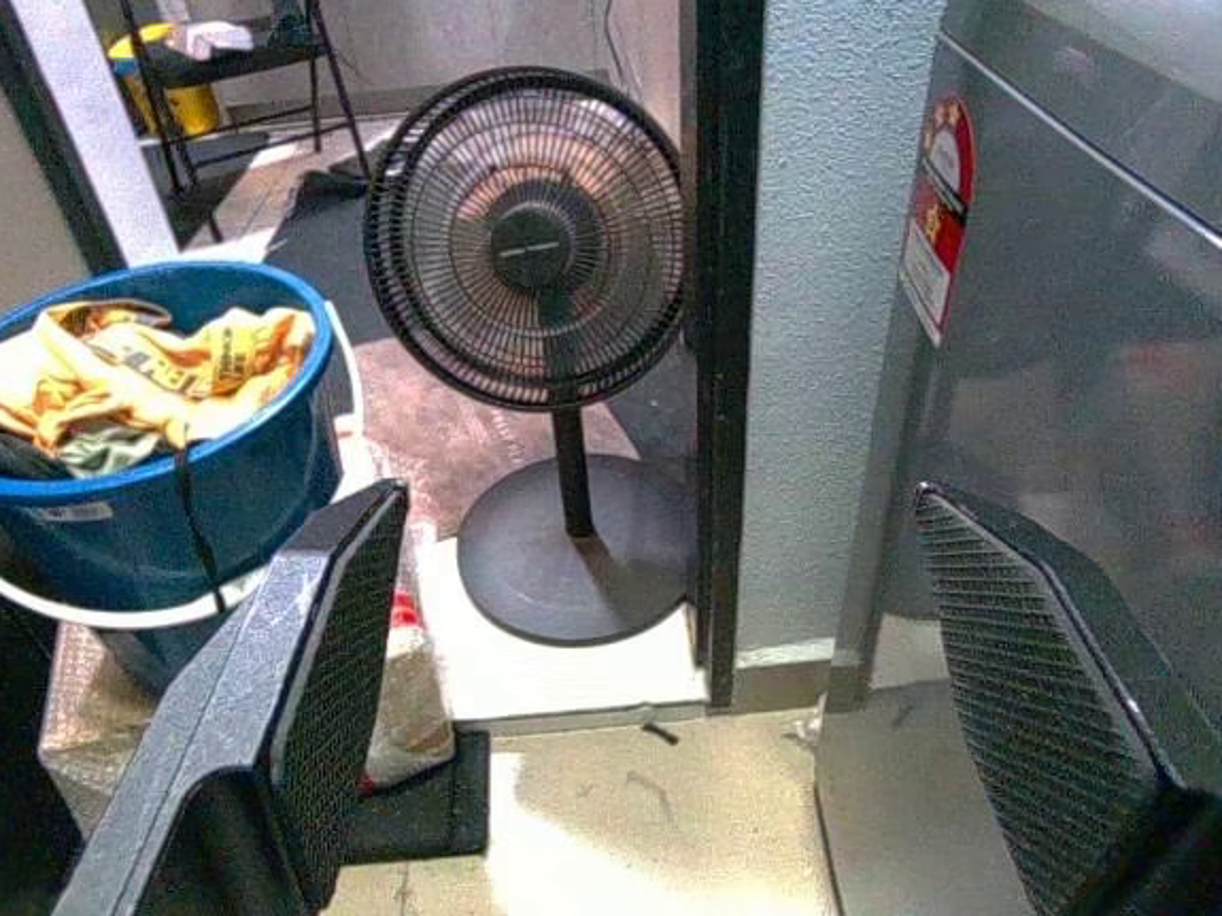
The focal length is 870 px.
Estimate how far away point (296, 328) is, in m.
0.658
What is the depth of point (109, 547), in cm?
54.8
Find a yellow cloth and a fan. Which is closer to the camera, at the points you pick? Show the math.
Yellow cloth: pixel (92, 362), depth: about 66.9 cm
Fan: pixel (521, 224), depth: about 80.6 cm
Comparison: 66.9 < 80.6
Closer: yellow cloth
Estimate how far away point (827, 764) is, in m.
0.763
